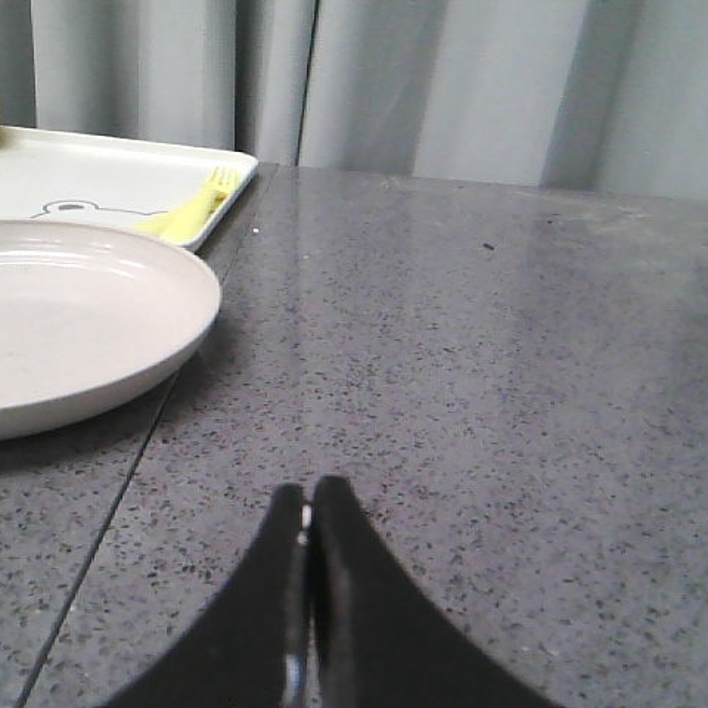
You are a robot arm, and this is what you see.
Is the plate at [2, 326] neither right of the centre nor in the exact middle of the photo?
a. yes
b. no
a
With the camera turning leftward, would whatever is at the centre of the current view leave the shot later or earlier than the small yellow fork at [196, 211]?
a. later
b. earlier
b
